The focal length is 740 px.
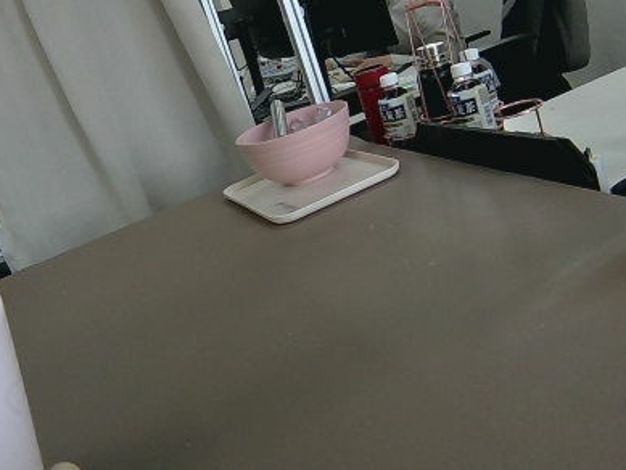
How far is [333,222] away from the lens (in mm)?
1000

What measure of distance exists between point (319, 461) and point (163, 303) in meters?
0.439

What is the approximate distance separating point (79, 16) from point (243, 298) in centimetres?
125.0

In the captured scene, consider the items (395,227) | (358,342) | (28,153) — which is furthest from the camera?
(28,153)

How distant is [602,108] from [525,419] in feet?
3.520

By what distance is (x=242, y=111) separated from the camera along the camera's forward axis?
1.937m

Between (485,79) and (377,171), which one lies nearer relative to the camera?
(377,171)

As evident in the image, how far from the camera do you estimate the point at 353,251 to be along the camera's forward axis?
2.908 ft

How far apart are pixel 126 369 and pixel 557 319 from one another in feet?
1.419

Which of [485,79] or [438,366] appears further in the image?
[485,79]

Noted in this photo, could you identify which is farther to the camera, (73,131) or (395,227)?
(73,131)

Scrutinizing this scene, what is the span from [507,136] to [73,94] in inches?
48.25

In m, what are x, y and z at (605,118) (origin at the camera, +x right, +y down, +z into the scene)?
(0.534, -0.214, 1.375)

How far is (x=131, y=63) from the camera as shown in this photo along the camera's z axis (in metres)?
1.865

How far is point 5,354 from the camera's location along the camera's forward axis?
0.247 m

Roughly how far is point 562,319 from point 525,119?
67.5cm

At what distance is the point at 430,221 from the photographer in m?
0.894

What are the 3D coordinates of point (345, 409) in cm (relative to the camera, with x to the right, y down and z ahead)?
(2.4, 13.4, 58.8)

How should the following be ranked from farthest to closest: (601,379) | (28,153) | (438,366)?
(28,153)
(438,366)
(601,379)

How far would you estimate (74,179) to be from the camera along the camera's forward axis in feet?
6.120

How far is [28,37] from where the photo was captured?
1784 millimetres

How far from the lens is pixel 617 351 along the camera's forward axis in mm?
549

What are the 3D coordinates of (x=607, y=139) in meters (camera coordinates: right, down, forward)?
(0.496, -0.163, 1.272)
